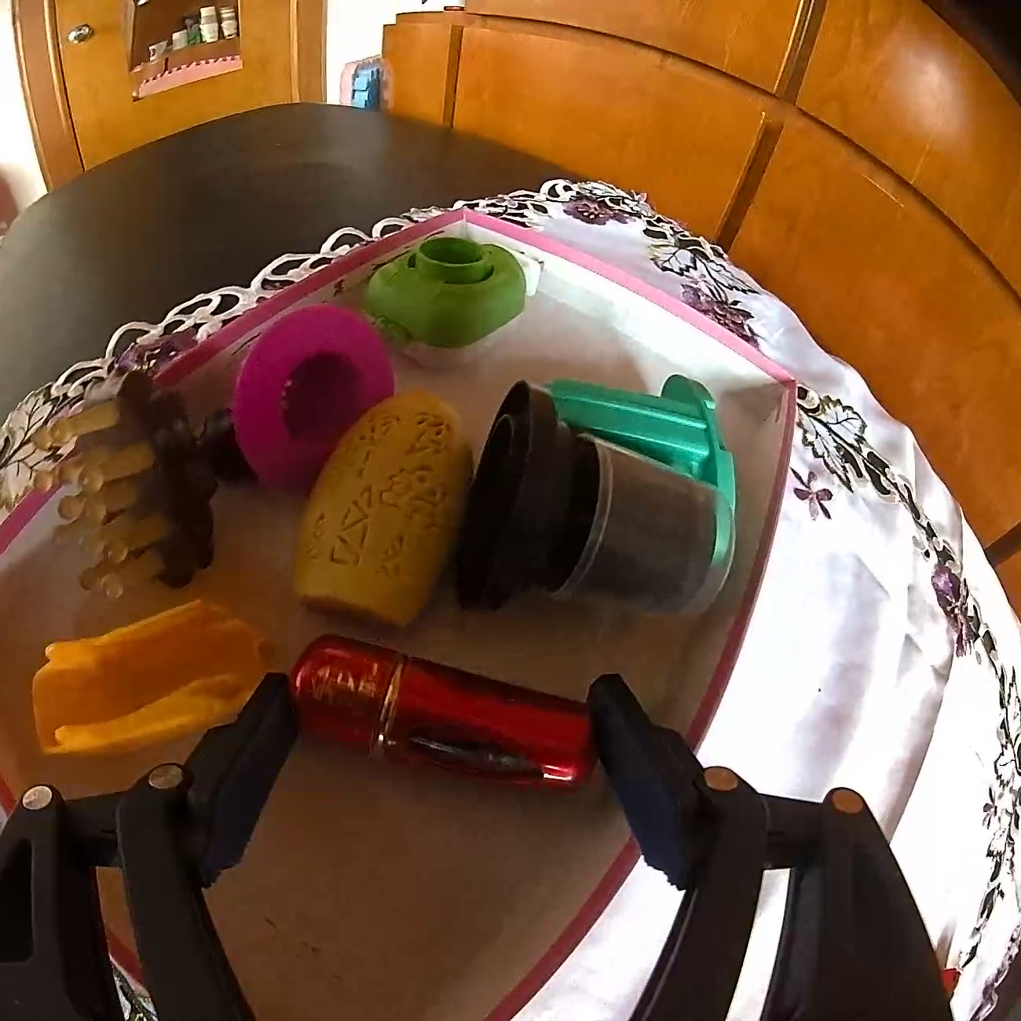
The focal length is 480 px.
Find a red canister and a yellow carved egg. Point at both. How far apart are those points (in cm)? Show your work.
Red canister: at (397, 707), depth ≈ 9.7 cm
Yellow carved egg: at (380, 522), depth ≈ 11.6 cm
Offset across the image ≈ 4.0 cm
Depth offset = 11.6 − 9.7 = 1.9 cm
Distance = √(offset across the image² + depth offset²) = √(4.0² + 1.9²) = 4.4 cm
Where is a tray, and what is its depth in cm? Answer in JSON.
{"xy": [384, 891], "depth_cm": 9.9}
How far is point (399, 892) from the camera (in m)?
0.10
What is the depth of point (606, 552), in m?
0.10
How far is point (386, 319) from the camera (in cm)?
16.3
